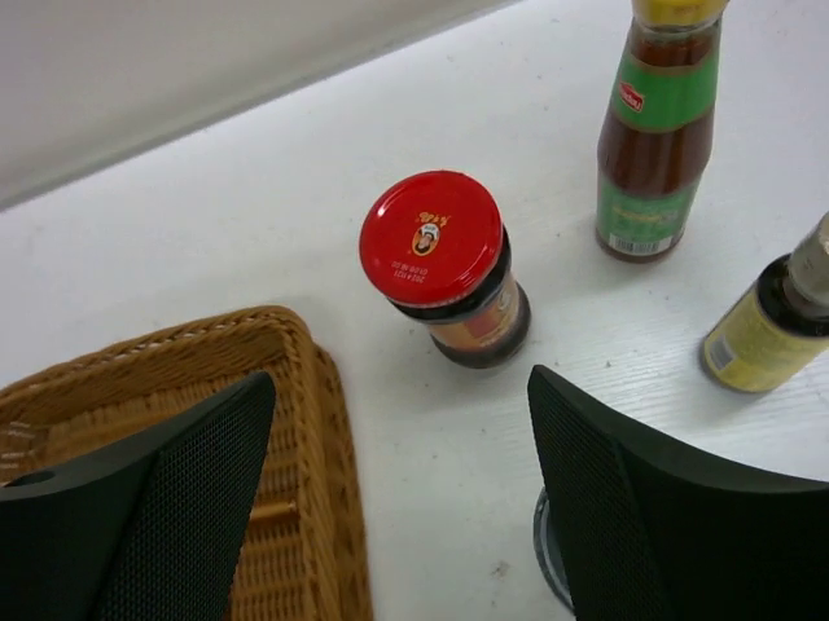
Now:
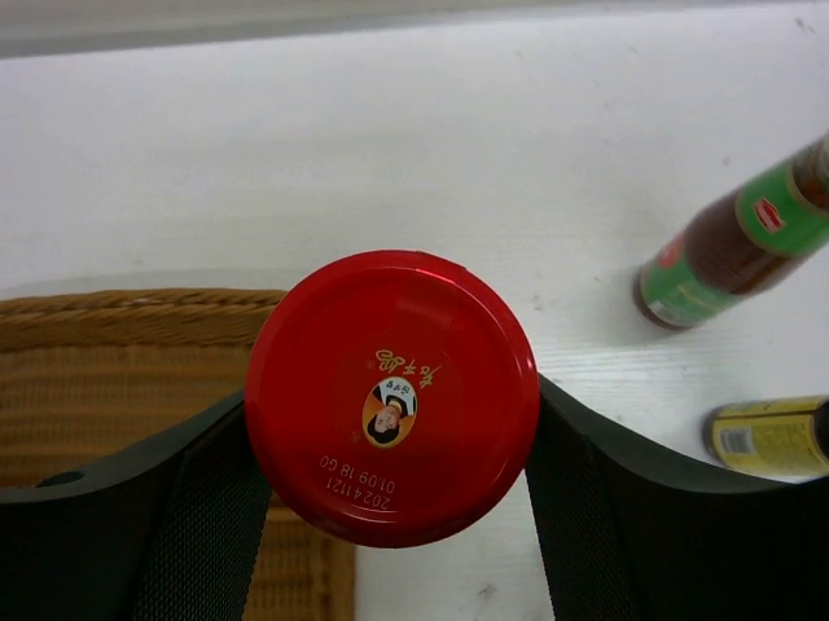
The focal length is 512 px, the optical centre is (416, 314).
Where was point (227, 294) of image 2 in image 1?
[209, 321]
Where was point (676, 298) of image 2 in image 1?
[619, 222]
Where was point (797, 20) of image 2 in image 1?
out of view
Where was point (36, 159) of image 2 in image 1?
[76, 261]
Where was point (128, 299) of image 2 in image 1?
[132, 347]
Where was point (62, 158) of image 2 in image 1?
[94, 255]
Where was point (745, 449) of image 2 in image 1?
[729, 357]
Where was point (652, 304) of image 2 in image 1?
[609, 240]
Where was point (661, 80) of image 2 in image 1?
[587, 38]
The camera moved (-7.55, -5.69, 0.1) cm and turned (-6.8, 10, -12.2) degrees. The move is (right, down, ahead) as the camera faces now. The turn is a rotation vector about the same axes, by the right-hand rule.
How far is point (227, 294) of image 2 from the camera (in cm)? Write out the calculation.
In image 1: (209, 321)
Lens distortion: small
Without the rotation = (209, 321) rotated by (6.8, -10, 12.2) degrees = (104, 199)
Parallax in x = 104 - 227 = -123 px
Pixels from centre = 104 - 416 = -312 px
Depth = (focal length * move right - pixels from centre * move ahead) / parallax = (512 * (-7.55) - (-312) * 0.1) / (-123) = (-3865.6 - (-31.2)) / (-123) = -3834.4 / (-123) = 31.2 cm
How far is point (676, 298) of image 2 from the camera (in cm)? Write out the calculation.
In image 1: (619, 222)
Lens distortion: small
Without the rotation = (619, 222) rotated by (6.8, -10, 12.2) degrees = (546, 200)
Parallax in x = 546 - 676 = -130 px
Pixels from centre = 546 - 416 = 130 px
Depth = (focal length * move right - pixels from centre * move ahead) / parallax = (512 * (-7.55) - 130 * 0.1) / (-130) = (-3865.6 - 13) / (-130) = -3878.6 / (-130) = 29.8 cm
